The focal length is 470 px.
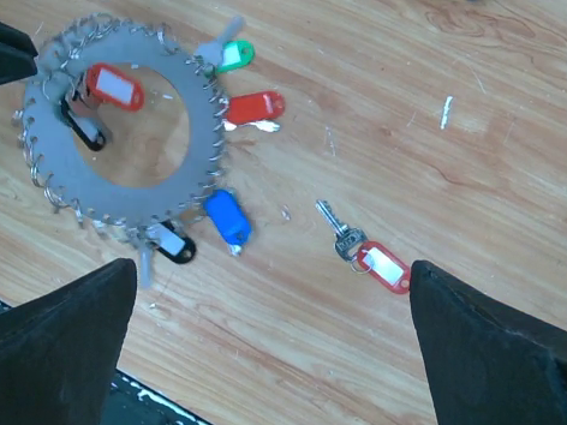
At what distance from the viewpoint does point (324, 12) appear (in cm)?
37.0

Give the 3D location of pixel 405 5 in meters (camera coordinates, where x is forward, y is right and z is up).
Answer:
(0.363, 0.096, 0.163)

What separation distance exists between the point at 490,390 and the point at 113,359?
99mm

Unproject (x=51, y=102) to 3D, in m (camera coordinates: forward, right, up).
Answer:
(0.357, -0.178, 0.084)

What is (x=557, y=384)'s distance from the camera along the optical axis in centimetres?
6.8

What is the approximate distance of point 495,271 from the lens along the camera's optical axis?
34.2 cm

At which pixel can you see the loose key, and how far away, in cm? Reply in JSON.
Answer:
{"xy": [350, 241], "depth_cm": 35.4}

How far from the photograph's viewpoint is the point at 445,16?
0.359 m

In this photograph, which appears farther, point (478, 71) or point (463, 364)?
point (478, 71)

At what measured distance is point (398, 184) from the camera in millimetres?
354

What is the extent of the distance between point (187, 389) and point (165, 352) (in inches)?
1.32

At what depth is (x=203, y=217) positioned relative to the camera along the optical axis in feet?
1.213

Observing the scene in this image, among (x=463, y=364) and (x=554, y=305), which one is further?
(x=554, y=305)

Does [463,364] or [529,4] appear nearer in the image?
[463,364]

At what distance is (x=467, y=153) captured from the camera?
350 mm

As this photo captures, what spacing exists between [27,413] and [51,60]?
0.330 m

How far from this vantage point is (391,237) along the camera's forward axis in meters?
0.352

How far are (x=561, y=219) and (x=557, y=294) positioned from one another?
5.5 centimetres
